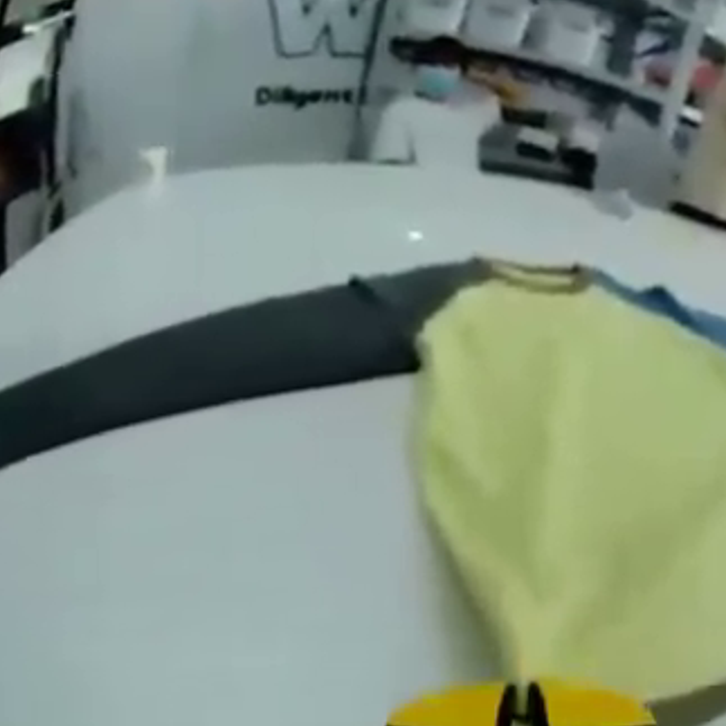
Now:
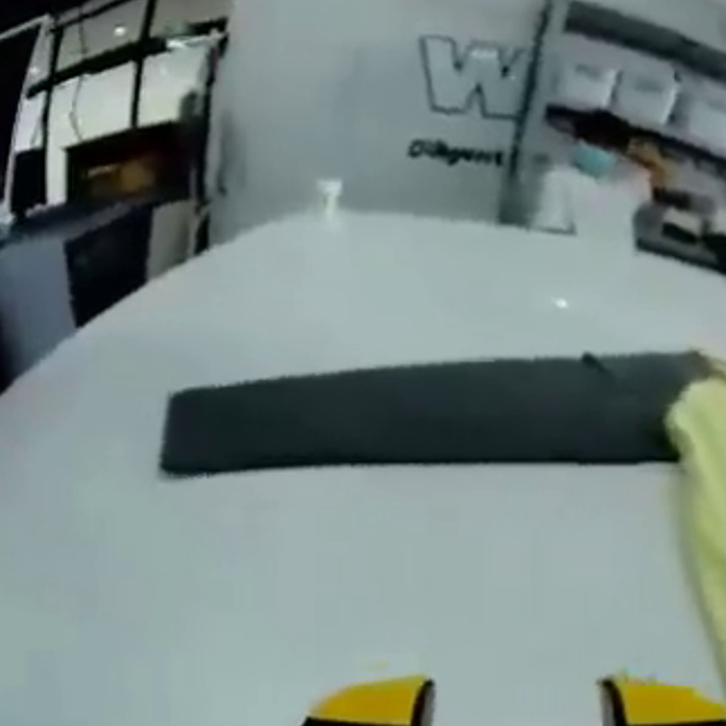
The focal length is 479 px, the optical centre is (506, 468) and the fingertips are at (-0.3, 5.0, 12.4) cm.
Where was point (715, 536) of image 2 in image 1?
[446, 437]
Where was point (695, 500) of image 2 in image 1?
[430, 405]
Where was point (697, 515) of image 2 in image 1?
[430, 420]
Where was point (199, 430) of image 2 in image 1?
[4, 425]
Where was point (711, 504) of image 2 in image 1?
[444, 407]
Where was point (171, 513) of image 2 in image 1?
out of view
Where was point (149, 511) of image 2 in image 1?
out of view
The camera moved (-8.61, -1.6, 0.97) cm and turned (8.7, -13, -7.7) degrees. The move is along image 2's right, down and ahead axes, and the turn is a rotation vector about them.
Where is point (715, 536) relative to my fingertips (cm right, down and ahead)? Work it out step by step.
Match in image 1: (446, 437)
Lens distortion: too large to triangulate
Estimated depth ≈ 23.8 cm
Right of the camera ≈ 11.2 cm
Down from the camera ≈ 3.6 cm
From the fingertips = (right, down, depth) − fingertips = (11.2, 3.6, 23.8) − (-0.3, 5.0, 12.4) = (11.5, -1.4, 11.4) cm
Would the fingertips close on that exact spot? no
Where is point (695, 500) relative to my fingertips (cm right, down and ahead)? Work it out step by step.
Match in image 1: (430, 405)
Lens distortion: too large to triangulate
Estimated depth ≈ 25.8 cm
Right of the camera ≈ 10.8 cm
Down from the camera ≈ 1.8 cm
From the fingertips = (right, down, depth) − fingertips = (10.8, 1.8, 25.8) − (-0.3, 5.0, 12.4) = (11.1, -3.2, 13.4) cm
Would the fingertips close on that exact spot? no
